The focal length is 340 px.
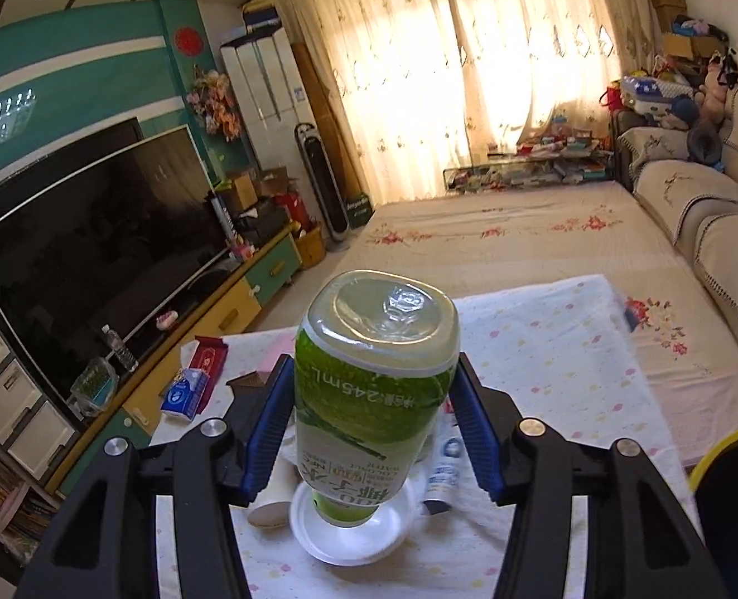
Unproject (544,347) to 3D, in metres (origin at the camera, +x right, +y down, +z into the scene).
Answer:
(0.185, 0.054, 0.328)

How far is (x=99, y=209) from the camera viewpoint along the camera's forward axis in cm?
122.4

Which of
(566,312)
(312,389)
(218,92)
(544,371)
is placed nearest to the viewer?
(312,389)

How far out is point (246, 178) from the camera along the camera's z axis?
194.1cm

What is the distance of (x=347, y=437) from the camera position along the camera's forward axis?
0.326 ft

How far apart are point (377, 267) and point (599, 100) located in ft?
6.75

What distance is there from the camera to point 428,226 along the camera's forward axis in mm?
1980

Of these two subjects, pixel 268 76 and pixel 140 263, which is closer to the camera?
pixel 140 263

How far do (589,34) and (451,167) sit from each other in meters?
1.60

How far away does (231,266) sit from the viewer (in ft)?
5.86

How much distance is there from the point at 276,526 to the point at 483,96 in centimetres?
269.8

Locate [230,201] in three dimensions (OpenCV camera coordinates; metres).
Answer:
(-0.841, -0.582, 1.894)

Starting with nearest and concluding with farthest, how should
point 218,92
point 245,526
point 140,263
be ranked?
point 245,526, point 140,263, point 218,92

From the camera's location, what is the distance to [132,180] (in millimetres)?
1383

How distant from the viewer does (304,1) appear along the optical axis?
1.94 m

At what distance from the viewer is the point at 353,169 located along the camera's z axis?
2.68 m

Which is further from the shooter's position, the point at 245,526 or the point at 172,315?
the point at 172,315

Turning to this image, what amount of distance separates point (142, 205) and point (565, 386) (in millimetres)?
1892

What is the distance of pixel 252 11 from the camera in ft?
5.62

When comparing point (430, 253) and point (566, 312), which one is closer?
point (566, 312)

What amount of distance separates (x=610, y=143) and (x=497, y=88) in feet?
3.05

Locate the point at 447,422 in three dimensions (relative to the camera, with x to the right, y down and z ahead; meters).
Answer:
(0.068, 0.109, 0.283)

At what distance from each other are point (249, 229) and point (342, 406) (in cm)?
203.2
